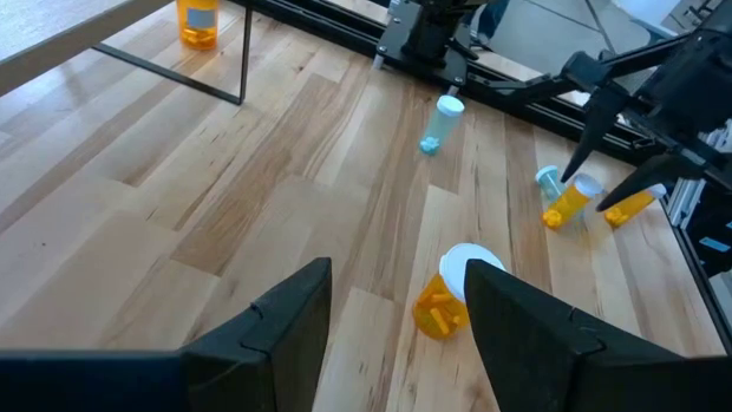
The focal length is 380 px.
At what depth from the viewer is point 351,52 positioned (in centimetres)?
51.7

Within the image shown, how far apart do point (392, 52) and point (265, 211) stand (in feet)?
1.000

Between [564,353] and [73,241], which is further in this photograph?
[73,241]

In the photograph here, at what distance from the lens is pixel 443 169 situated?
41.2 centimetres

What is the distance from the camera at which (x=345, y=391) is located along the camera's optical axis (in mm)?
240

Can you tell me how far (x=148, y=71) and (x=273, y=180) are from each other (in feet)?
0.592

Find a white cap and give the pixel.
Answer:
(462, 262)

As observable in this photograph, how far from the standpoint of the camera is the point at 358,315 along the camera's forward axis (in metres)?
0.275

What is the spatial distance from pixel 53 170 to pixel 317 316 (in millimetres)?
301

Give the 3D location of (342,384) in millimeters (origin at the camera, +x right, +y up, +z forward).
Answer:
(-15, -114, 243)

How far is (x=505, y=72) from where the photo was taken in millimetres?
601

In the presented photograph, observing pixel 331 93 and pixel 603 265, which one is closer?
pixel 603 265

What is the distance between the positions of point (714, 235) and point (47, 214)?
2.666 ft

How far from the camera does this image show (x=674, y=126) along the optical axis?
328 mm

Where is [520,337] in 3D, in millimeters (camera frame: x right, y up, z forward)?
(31, -26, 76)

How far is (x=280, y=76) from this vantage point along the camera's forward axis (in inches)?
17.25

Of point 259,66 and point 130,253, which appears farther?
point 259,66

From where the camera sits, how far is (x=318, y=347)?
0.086 meters
